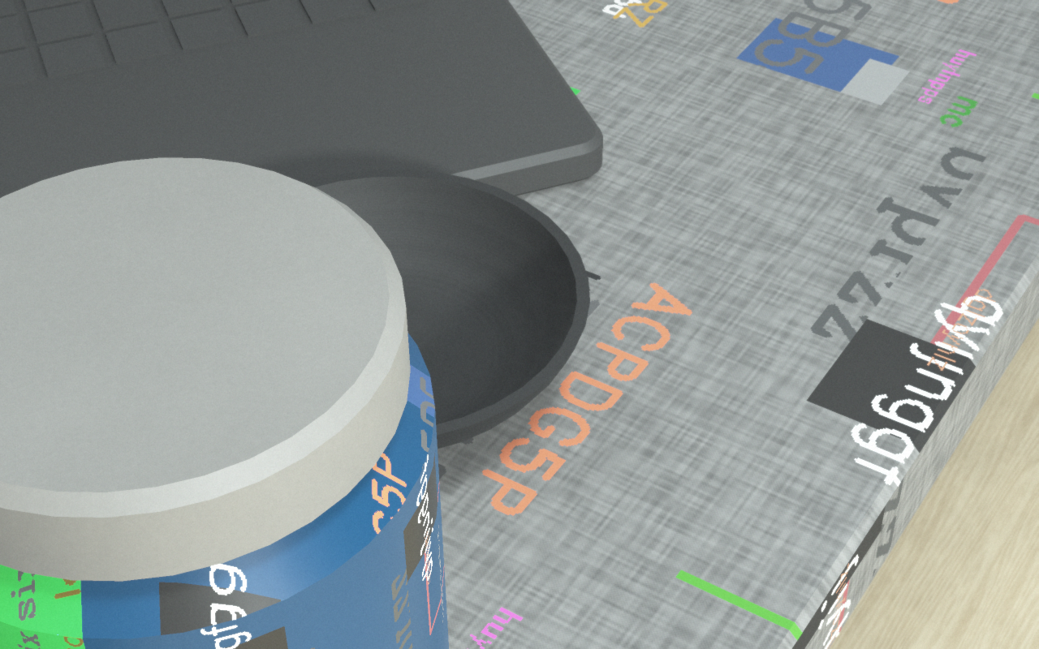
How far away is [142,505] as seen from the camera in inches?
7.92

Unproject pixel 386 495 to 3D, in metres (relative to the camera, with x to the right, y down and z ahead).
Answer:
(-0.017, 0.022, 0.225)

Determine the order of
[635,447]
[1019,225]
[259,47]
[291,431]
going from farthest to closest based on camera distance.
1. [259,47]
2. [1019,225]
3. [635,447]
4. [291,431]

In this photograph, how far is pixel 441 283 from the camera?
1.434ft

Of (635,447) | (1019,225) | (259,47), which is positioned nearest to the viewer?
(635,447)

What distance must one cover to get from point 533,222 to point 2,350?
22.0 centimetres

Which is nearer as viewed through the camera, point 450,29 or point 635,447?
point 635,447

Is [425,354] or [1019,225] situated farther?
[1019,225]

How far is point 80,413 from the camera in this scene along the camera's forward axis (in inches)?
8.29

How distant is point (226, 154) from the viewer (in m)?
0.467

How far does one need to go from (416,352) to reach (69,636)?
0.205 feet

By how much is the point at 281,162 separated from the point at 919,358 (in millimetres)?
170

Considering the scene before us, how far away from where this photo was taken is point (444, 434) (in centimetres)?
37.3

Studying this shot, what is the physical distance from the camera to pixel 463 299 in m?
0.433

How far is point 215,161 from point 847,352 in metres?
0.216

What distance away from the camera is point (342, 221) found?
237 millimetres

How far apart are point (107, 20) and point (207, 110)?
56mm

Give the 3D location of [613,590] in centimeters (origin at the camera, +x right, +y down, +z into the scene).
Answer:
(2.0, 5.6, 37.0)

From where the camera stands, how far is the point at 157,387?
21.4cm

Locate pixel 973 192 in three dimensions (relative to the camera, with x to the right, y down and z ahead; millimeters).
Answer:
(120, -35, 471)

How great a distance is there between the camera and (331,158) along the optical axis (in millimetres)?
465

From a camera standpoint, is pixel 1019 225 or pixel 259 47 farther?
pixel 259 47

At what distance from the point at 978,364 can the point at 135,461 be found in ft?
0.883
